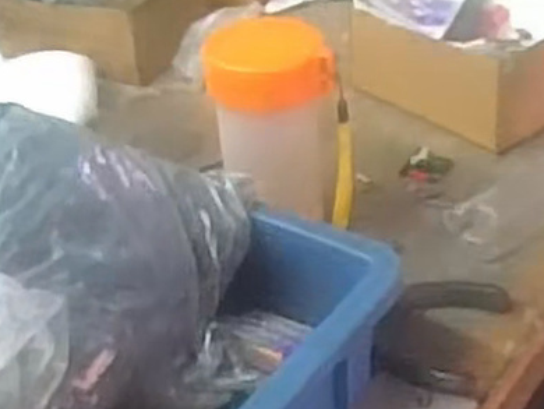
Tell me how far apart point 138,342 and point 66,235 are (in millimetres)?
54

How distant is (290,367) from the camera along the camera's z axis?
455 millimetres

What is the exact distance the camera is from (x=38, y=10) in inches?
32.41

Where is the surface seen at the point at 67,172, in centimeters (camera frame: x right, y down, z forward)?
(-9.1, -1.4, 46.5)

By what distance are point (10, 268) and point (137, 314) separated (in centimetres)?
5.5

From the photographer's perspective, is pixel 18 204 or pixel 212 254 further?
pixel 212 254

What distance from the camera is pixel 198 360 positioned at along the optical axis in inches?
18.72

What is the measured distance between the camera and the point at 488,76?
69.5 cm

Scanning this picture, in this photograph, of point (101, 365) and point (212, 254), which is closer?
point (101, 365)

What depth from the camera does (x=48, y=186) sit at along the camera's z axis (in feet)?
1.50

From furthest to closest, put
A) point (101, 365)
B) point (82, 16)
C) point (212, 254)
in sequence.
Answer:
1. point (82, 16)
2. point (212, 254)
3. point (101, 365)

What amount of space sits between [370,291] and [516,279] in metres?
0.15

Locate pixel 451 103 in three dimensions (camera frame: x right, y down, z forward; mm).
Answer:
(127, -71, 735)

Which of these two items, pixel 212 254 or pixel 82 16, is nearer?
pixel 212 254

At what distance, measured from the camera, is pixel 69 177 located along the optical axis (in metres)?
0.46

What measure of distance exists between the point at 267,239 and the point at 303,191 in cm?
11.2

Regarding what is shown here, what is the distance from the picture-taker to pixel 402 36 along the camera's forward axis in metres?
0.75

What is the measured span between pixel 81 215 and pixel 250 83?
0.575ft

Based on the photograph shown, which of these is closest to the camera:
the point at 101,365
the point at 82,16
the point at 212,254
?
the point at 101,365

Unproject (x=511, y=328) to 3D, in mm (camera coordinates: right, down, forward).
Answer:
(131, 67, 577)

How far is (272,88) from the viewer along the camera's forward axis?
0.59 m

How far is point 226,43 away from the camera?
58.9 cm

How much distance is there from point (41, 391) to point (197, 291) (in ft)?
0.38
